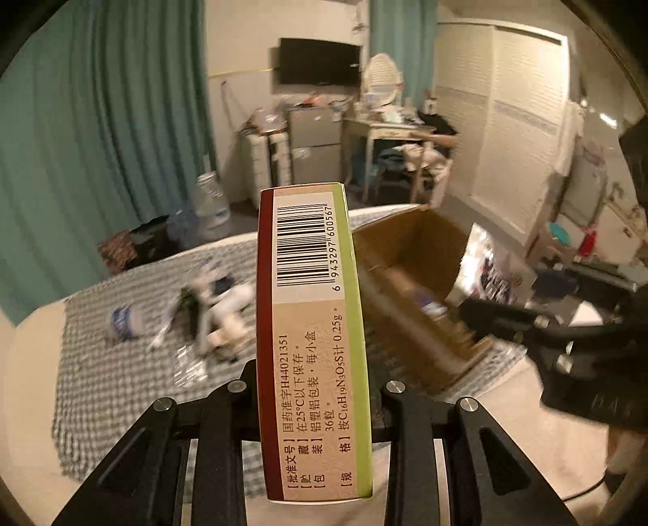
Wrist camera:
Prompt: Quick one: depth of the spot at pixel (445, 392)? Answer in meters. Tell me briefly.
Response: Around 0.33 m.

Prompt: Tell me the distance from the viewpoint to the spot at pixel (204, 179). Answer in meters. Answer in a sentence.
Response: The camera is 1.40 m from the spot at pixel (204, 179).

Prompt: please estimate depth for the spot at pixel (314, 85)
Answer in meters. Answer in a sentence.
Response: It's about 1.60 m away.

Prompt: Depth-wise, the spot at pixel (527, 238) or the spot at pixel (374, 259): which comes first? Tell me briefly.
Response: the spot at pixel (374, 259)

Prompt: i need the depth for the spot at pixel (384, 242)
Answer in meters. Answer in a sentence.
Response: It's 0.45 m away.

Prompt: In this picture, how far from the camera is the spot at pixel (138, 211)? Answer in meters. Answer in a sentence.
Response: I'd estimate 1.71 m.

